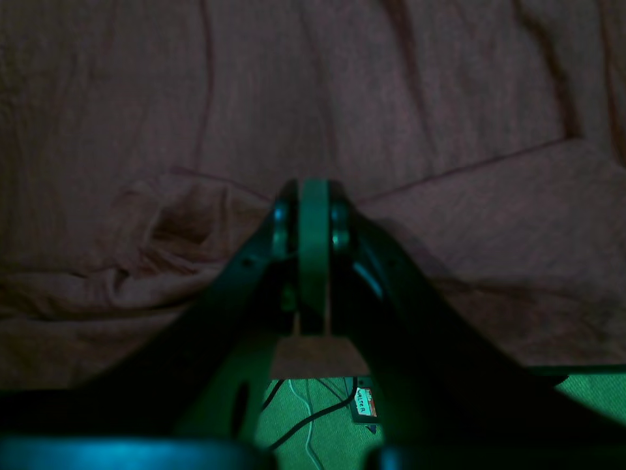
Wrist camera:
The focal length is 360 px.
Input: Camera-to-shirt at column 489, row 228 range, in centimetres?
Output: roughly 14.6 cm
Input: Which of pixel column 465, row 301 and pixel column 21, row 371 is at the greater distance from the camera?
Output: pixel column 21, row 371
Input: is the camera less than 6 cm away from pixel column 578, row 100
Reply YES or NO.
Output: NO
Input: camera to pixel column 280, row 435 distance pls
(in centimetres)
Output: roughly 108.9 cm
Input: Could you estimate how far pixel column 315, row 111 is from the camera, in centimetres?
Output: roughly 17.6 cm
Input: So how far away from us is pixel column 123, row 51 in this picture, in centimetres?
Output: roughly 22.0 cm
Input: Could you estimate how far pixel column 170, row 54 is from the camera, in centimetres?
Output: roughly 20.7 cm
